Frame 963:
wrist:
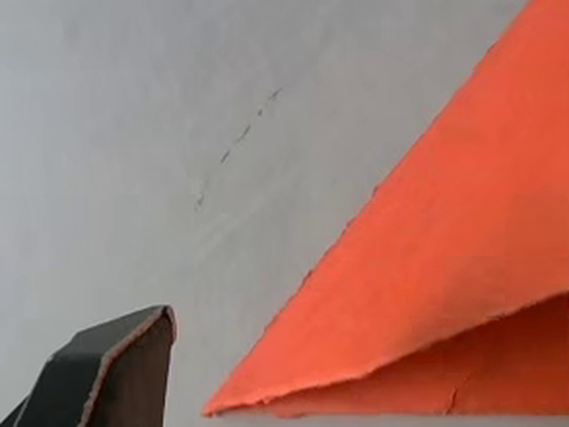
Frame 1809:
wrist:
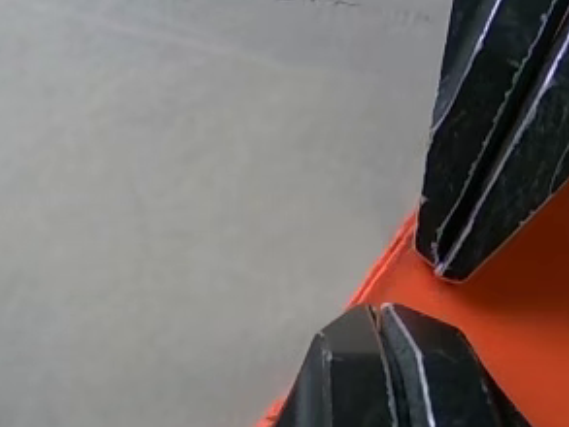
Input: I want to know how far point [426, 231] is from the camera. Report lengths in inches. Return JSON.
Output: {"result_in": 4.2}
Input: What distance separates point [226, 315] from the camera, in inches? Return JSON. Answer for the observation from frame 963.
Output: {"result_in": 6.1}
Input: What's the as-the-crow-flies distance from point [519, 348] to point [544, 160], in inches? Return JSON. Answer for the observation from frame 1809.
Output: {"result_in": 1.0}
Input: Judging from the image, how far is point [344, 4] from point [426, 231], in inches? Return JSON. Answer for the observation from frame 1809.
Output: {"result_in": 2.1}
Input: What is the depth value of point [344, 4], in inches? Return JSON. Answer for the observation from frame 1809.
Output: {"result_in": 5.6}
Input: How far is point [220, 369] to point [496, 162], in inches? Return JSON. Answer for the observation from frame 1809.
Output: {"result_in": 1.8}
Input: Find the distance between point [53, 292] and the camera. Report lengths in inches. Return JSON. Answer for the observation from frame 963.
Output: {"result_in": 7.5}
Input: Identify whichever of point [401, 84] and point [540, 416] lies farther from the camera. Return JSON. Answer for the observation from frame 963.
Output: {"result": "point [401, 84]"}
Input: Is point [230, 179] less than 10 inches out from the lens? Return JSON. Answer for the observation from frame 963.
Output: {"result": true}
